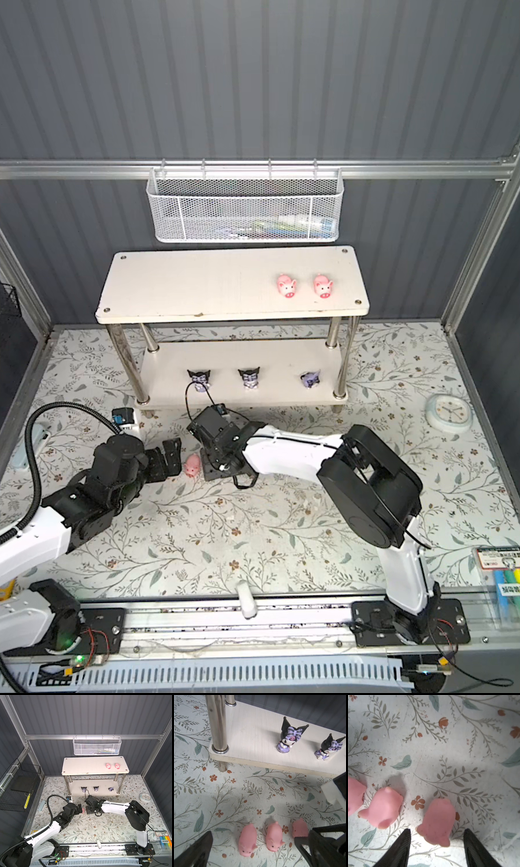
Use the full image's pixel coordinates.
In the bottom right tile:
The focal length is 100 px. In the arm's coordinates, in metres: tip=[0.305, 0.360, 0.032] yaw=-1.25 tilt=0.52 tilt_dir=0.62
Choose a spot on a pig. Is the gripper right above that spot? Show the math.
Pig: at (437, 818)
Spot straight below the gripper: (436, 833)
Error right in the picture ~ 0.002 m
Error up in the picture ~ 0.015 m
Picture right, in the arm's axes = (cos(yaw), sin(yaw)) = (cos(-1.25), sin(-1.25)) = (0.315, -0.949)
Picture up, in the arm's axes = (-sin(yaw), cos(yaw)) = (0.949, 0.315)
Move = error right * picture right + error up * picture up = 0.002 * (0.315, -0.949) + 0.015 * (0.949, 0.315) = (0.015, 0.003) m
Goal = tip + move = (0.305, 0.360) + (0.015, 0.003) = (0.320, 0.363) m
Distance to move = sqrt(0.015**2 + 0.003**2) = 0.015 m
Lined up (within 0.02 m)? 0.015 < 0.02, so yes
